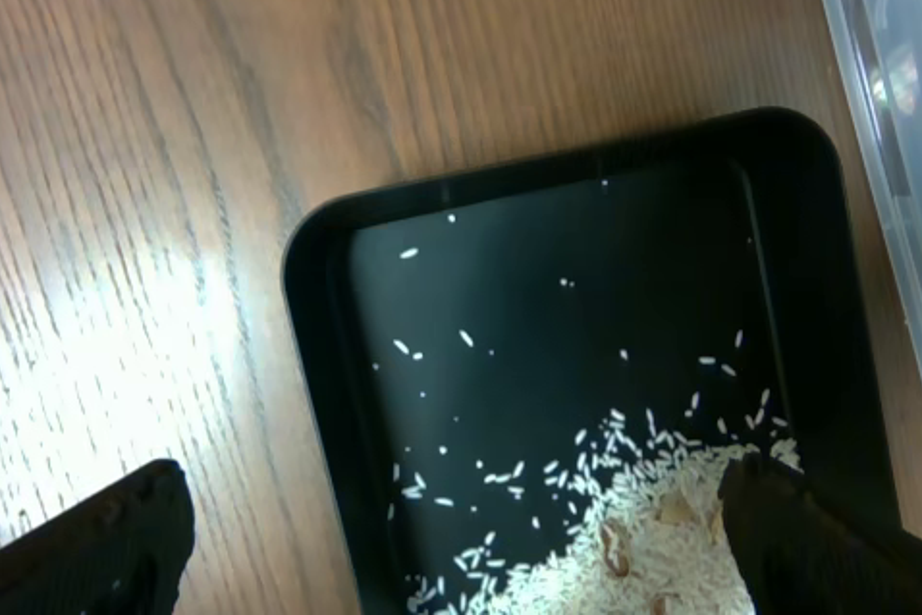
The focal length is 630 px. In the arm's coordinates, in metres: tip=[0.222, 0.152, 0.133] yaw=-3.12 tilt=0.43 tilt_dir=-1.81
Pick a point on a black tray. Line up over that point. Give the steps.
Black tray: pixel (687, 220)
Going straight down, the gripper lands at: (407, 342)
Offset right in the image ≈ 0.109 m
Offset up in the image ≈ 0.048 m
Image right, in the arm's axes = (cos(yaw), sin(yaw)) = (cos(-3.12), sin(-3.12)) = (-1.000, -0.022)
Image up, in the arm's axes = (-sin(yaw), cos(yaw)) = (0.022, -1.000)
Move = offset right * image right + offset up * image up = 0.109 * (-1.000, -0.022) + 0.048 * (0.022, -1.000) = (-0.108, -0.050) m
New position = tip + move = (0.222, 0.152) + (-0.108, -0.050) = (0.114, 0.102) m
Distance to move = sqrt((-0.108)^2 + (-0.050)^2) = 0.119 m
Already lined up (within 0.02 m)? 0.119 >= 0.02, so no
